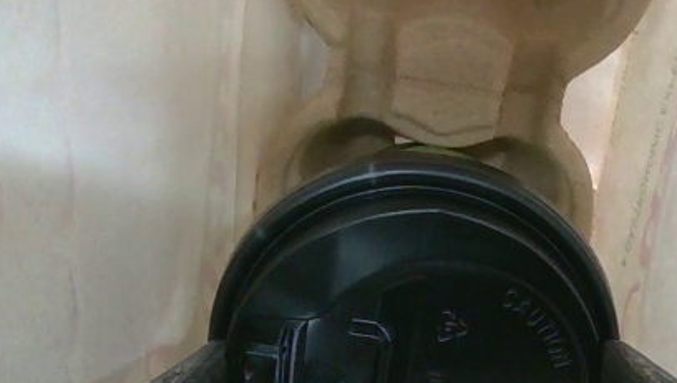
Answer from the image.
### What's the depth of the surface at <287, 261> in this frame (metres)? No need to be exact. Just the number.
0.14

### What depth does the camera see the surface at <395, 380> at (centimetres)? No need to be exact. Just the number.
14

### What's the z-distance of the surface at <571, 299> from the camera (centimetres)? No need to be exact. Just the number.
13

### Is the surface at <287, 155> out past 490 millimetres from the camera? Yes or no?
no

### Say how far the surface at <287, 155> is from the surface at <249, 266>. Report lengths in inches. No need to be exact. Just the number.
4

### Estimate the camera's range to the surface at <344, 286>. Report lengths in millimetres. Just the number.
136

